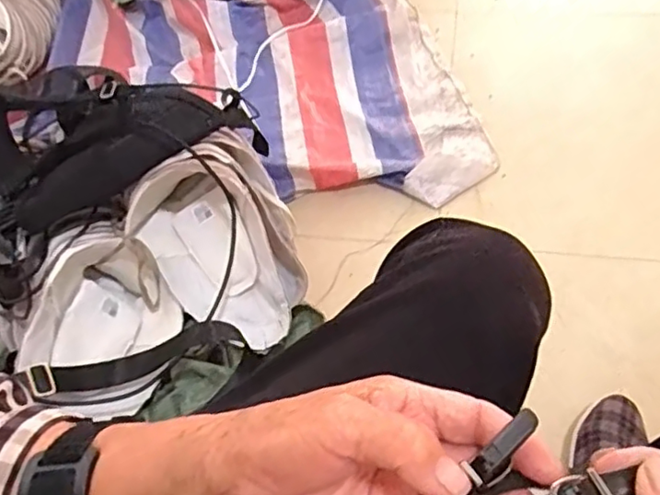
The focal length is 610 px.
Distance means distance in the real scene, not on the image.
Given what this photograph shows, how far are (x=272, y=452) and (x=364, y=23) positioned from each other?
45.01 inches

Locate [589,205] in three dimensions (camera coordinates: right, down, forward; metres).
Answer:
(0.416, -0.067, 0.957)

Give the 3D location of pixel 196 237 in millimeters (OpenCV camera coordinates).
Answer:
(-184, -13, 860)

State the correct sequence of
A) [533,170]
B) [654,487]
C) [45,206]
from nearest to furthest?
1. [654,487]
2. [45,206]
3. [533,170]

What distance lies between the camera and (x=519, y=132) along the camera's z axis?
1046 mm

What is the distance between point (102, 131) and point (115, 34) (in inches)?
29.58

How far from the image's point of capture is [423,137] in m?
1.061

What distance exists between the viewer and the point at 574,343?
0.818m

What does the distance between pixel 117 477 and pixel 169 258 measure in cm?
58.8

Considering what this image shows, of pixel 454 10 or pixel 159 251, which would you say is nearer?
pixel 159 251

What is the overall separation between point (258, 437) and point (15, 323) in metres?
0.679

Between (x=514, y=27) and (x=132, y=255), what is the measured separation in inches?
35.45

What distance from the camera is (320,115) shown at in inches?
44.17

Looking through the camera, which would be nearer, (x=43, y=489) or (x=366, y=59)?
(x=43, y=489)

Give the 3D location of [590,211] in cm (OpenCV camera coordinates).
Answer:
(41.5, -5.8, 95.1)

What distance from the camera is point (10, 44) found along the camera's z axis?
3.966 feet

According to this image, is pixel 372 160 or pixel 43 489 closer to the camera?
pixel 43 489

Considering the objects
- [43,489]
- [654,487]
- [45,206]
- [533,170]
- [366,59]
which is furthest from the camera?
[366,59]

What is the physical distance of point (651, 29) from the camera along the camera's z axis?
1239mm

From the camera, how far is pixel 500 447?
0.790ft

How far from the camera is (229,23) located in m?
1.260

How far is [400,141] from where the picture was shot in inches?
42.38
